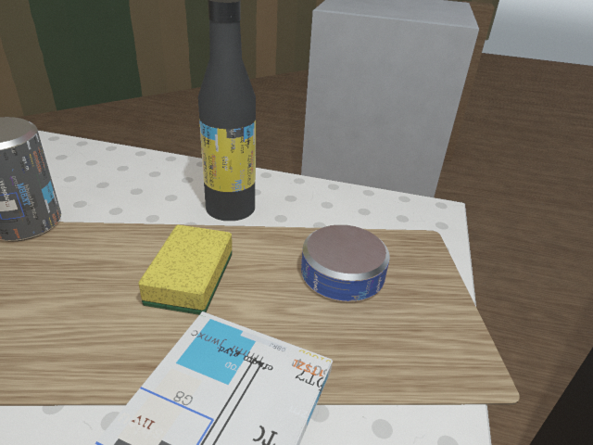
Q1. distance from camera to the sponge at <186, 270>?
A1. About 415 mm

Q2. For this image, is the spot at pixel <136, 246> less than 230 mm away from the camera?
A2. Nope

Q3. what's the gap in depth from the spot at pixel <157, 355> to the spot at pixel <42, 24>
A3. About 2034 mm

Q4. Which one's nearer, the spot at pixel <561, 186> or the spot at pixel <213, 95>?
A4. The spot at pixel <213, 95>

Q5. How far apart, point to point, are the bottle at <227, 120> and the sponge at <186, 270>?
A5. About 157 mm

